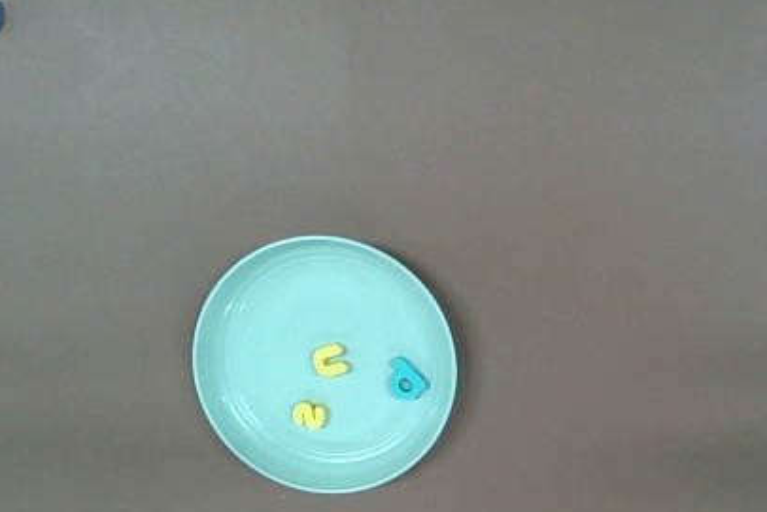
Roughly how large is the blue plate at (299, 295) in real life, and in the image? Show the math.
True span ≈ 20.0 cm
Edge pixels: (193, 364), (456, 364)
Span in pixels = 456 − 193 = 263 px
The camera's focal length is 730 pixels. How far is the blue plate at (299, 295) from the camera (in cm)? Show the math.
Distance = focal length × true span / span in pixels = 730 × 20.0 / 263 = 55.5 cm
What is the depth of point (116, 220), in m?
0.550
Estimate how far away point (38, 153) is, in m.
0.540
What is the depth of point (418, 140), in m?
0.530
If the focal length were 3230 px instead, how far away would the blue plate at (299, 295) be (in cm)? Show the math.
Distance = focal length × true span / span in pixels = 3230 × 20.0 / 263 = 245.6 cm
